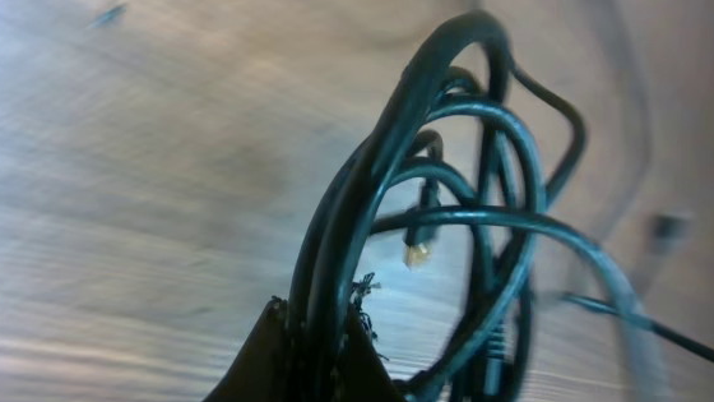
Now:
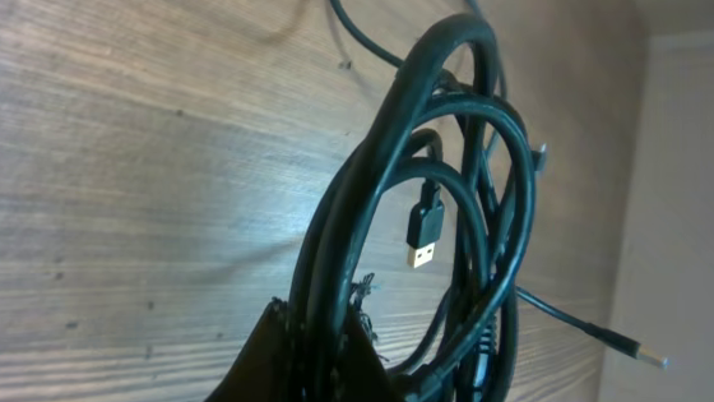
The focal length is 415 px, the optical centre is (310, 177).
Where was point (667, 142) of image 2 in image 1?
out of view
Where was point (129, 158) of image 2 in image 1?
[279, 164]
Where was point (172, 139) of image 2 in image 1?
[318, 151]
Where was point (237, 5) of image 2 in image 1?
[395, 31]
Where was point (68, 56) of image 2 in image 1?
[246, 63]
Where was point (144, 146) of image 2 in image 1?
[294, 154]
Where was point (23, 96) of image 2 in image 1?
[205, 94]
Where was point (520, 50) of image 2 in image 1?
[669, 104]
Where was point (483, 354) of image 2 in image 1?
moved
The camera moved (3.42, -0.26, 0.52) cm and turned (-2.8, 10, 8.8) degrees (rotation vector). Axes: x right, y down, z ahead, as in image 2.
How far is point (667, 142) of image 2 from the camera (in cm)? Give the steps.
Same point in image 1: out of view, so can't triangulate
Depth by eye ≈ 74.4 cm
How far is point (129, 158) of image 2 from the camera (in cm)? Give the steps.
Same point in image 1: (279, 164)
Lens distortion: small
Corrected for the turn = (279, 164) rotated by (2.8, -10, -8.8) degrees = (201, 154)
Shift in x = 201 − 129 = 72 px
Pixels from centre = 201 − 310 = -109 px
Depth = (focal length × move right − pixels from centre × move ahead) ÷ shift = (415 × 3.42 − (-109) × 0.52) ÷ 72 = (1419.3 − (-56.68)) ÷ 72 = 1475.98 ÷ 72 = 20.5 cm
